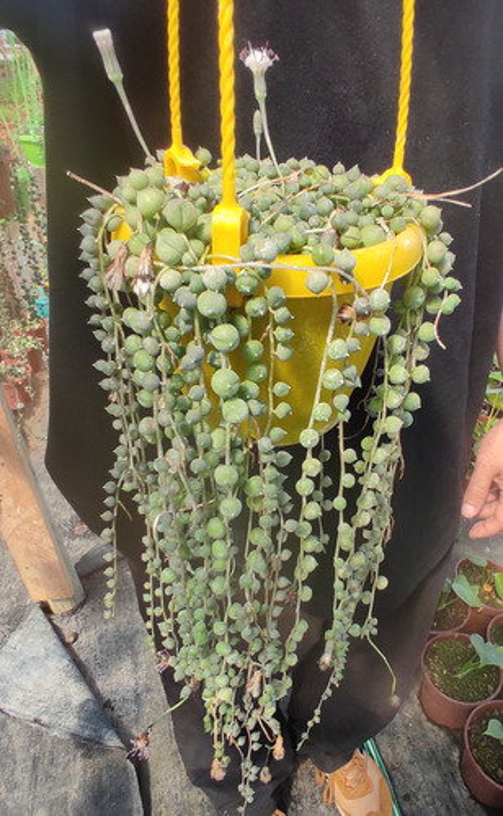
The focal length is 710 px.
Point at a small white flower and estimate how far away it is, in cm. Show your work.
Position in the image: (108, 54)
Opposite edges: (102, 30), (116, 82)
Size in pixels = sqrt((116 - 102)^2 + (82 - 30)^2) = 54 px
Physical size ≈ 2.8 cm
Distance = focal length * physical size / size in pixels = 710 * 2.8 / 54 = 36.8 cm
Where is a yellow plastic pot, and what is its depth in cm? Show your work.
Position in the image: (317, 320)
Opposite edges: (216, 421), (412, 226)
Size in pixels = sqrt((412 - 216)^2 + (421 - 226)^2) = 276 px
Physical size ≈ 15.2 cm
Distance = focal length * physical size / size in pixels = 710 * 15.2 / 276 = 39.1 cm
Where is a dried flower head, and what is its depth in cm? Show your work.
Position in the image: (258, 70)
Opposite edges: (250, 43), (265, 128)
Size in pixels = sqrt((265 - 250)^2 + (128 - 43)^2) = 86 px
Physical size ≈ 4.6 cm
Distance = focal length * physical size / size in pixels = 710 * 4.6 / 86 = 38.0 cm
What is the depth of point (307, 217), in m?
0.40
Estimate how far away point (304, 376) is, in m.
0.42
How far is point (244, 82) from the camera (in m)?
0.58
